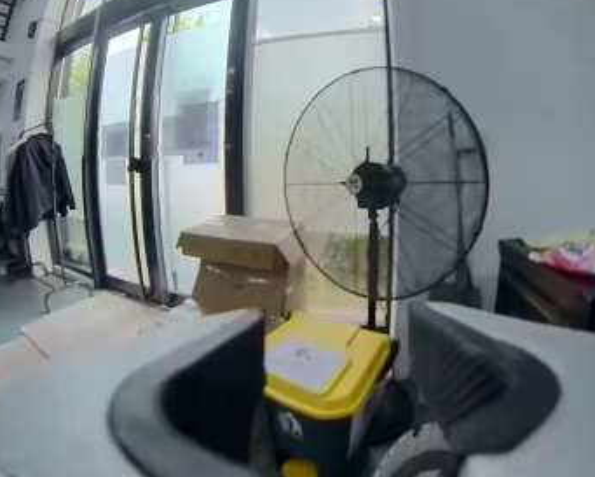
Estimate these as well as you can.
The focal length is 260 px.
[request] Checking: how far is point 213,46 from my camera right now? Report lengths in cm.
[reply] I'd say 148.3 centimetres.
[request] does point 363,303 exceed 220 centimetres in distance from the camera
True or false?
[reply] false
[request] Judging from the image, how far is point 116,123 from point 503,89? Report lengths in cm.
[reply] About 270.8 centimetres.
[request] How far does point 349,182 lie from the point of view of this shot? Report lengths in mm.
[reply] Depth: 831 millimetres.
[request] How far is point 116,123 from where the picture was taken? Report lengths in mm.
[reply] Roughly 1883 millimetres.
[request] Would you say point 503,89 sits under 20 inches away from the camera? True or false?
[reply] false
